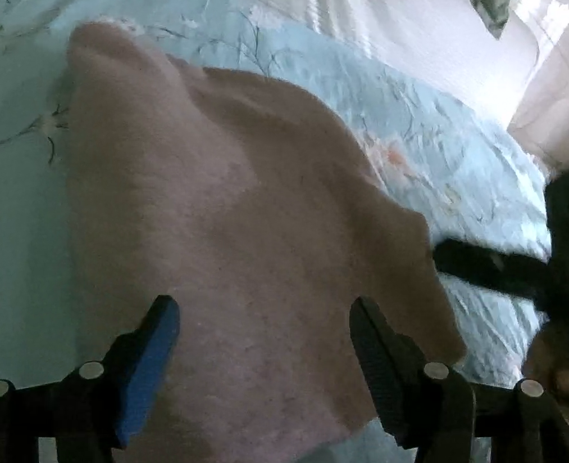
Prompt: Pixel <446, 321> and pixel <247, 134>: which of them is farther from the lens? Tell me briefly.
Response: That's pixel <247, 134>.

Prompt: Let me know whether pixel <233, 59> is farther from the camera than 16 cm. True or false?
Response: True

Prompt: What is the Euclidean distance between pixel <247, 134> and pixel <446, 321>? Tell me briefly.
Response: Estimated: 19.5 cm.

Prompt: From where this photo was taken, how far away is pixel <109, 338>? Tell me briefly.
Response: About 13.3 cm.

Prompt: Could you estimate how far pixel <303, 443> is from the camera? Tell me briefly.
Response: It's 14.4 cm away.

